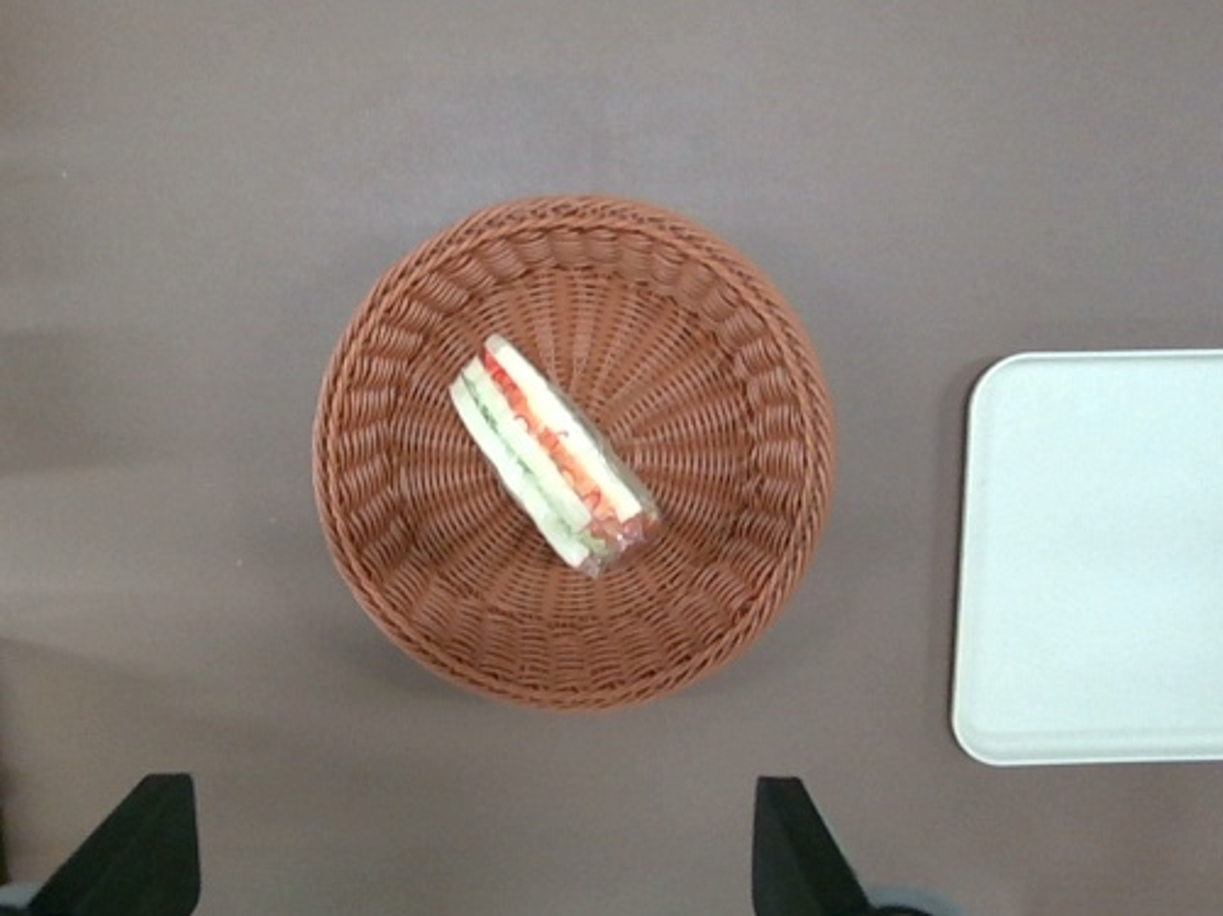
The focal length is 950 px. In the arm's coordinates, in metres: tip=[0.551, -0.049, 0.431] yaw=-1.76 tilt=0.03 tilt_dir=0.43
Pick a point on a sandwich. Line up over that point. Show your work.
Sandwich: at (548, 453)
Going straight down, the gripper lands at: (535, 497)
Offset right in the picture: about 0.006 m
Offset up in the picture: about 0.022 m
Picture right, in the arm's axes = (cos(yaw), sin(yaw)) = (cos(-1.76), sin(-1.76)) = (-0.188, -0.982)
Picture up, in the arm's axes = (-sin(yaw), cos(yaw)) = (0.982, -0.188)
Move = offset right * picture right + offset up * picture up = 0.006 * (-0.188, -0.982) + 0.022 * (0.982, -0.188) = (0.020, -0.010) m
Goal = tip + move = (0.551, -0.049) + (0.020, -0.010) = (0.571, -0.059) m
Distance to move = sqrt(0.020^2 + (-0.010)^2) = 0.022 m
Already lined up (within 0.02 m)? 0.022 >= 0.02, so no
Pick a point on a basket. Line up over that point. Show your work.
Basket: at (401, 523)
Going straight down, the gripper lands at: (535, 497)
Offset right in the picture: about -0.086 m
Offset up in the picture: about -0.030 m
Picture right, in the arm's axes = (cos(yaw), sin(yaw)) = (cos(-1.76), sin(-1.76)) = (-0.188, -0.982)
Picture up, in the arm's axes = (-sin(yaw), cos(yaw)) = (0.982, -0.188)
Move = offset right * picture right + offset up * picture up = -0.086 * (-0.188, -0.982) + (-0.030) * (0.982, -0.188) = (-0.013, 0.090) m
Goal = tip + move = (0.551, -0.049) + (-0.013, 0.090) = (0.538, 0.041) m
Distance to move = sqrt((-0.013)^2 + 0.090^2) = 0.091 m
Already lined up (within 0.02 m)? 0.091 >= 0.02, so no
